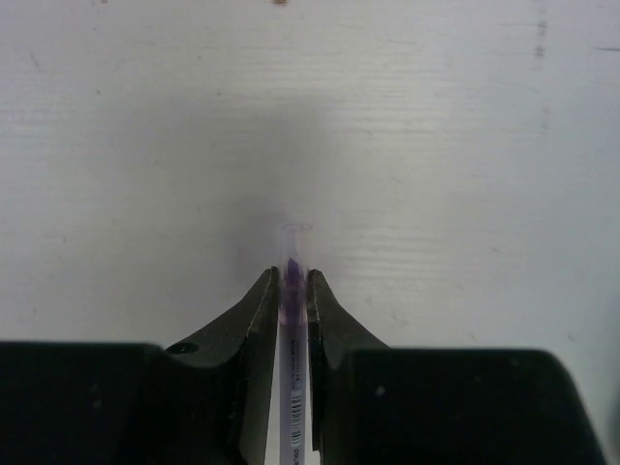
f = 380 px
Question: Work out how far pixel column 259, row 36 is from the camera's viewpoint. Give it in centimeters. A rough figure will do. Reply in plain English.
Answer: Pixel column 259, row 36 has a depth from the camera of 15 cm.

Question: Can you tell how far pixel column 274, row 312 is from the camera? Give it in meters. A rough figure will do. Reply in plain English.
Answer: Pixel column 274, row 312 lies at roughly 0.12 m from the camera.

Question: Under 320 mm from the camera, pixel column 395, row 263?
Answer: yes

